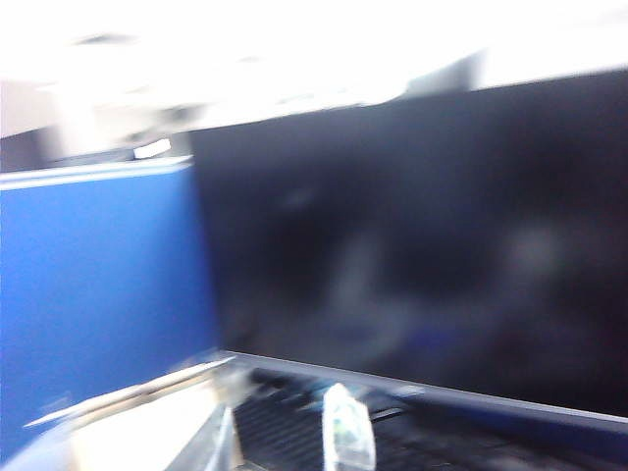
How big is the depth gap between the surface at x=77, y=37 and the surface at x=375, y=347? Reply in plain English.
The surface at x=77, y=37 sits deeper in the scene than the surface at x=375, y=347, by 252.1 centimetres.
The surface at x=429, y=345 and the surface at x=134, y=383: how much farther off is the second one? Reply in plain English.
Taking the surface at x=429, y=345 as the reference, the surface at x=134, y=383 is farther away by 31.0 centimetres.
How far into the scene is the surface at x=318, y=275, counting from the camera? Reply in plain English.
The surface at x=318, y=275 has a depth from the camera of 58.1 centimetres.
Compute the depth of the surface at x=489, y=158 in camera coordinates. Reply in plain English.
In this image, the depth of the surface at x=489, y=158 is roughly 46.0 centimetres.
How far is the surface at x=318, y=275 located from the surface at x=389, y=320? Reply in plain English.
A string stretched from the surface at x=318, y=275 to the surface at x=389, y=320 would measure 10.7 centimetres.
Determine the distance from the surface at x=134, y=383 to the surface at x=429, y=345. Reply in plain English.
The real-world distance between the surface at x=134, y=383 and the surface at x=429, y=345 is approximately 58.7 centimetres.
